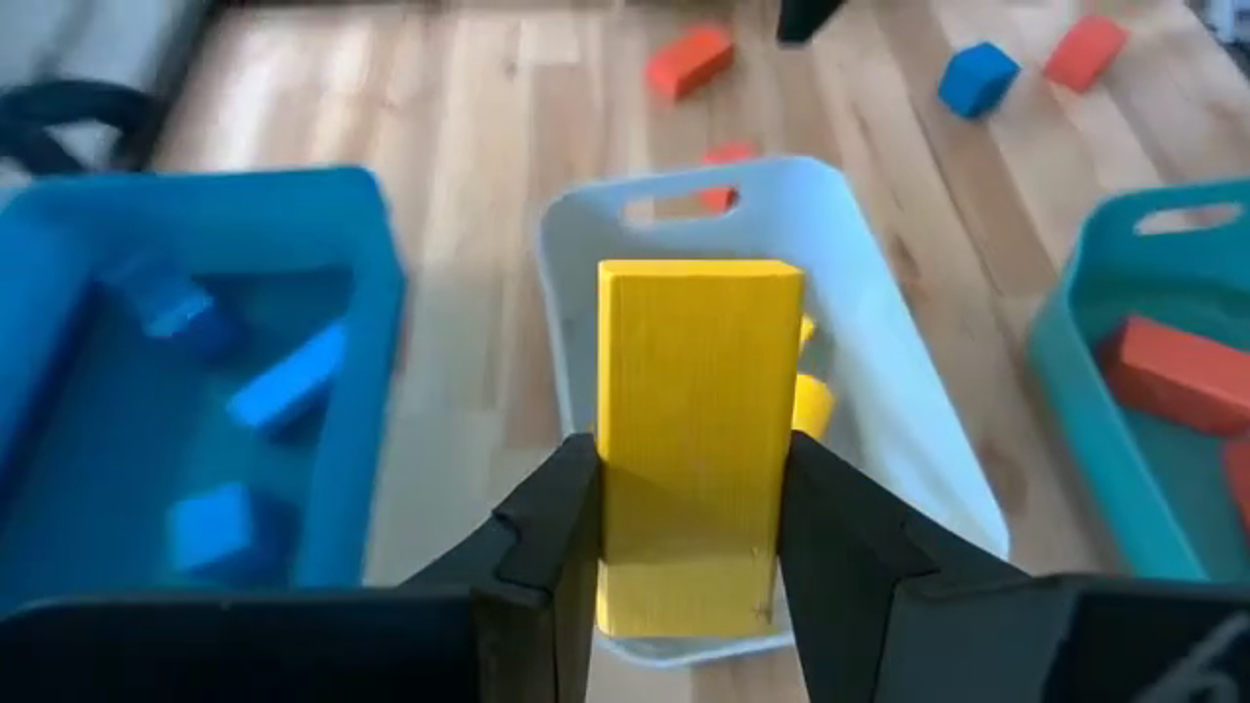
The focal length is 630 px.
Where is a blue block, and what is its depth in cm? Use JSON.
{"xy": [983, 71], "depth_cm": 39.2}
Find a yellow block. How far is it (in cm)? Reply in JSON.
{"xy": [696, 315], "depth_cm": 8.7}
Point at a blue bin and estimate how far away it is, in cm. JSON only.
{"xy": [124, 440], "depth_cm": 31.2}
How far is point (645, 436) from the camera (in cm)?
9.1
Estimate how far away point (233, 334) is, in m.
0.335
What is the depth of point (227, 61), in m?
0.457
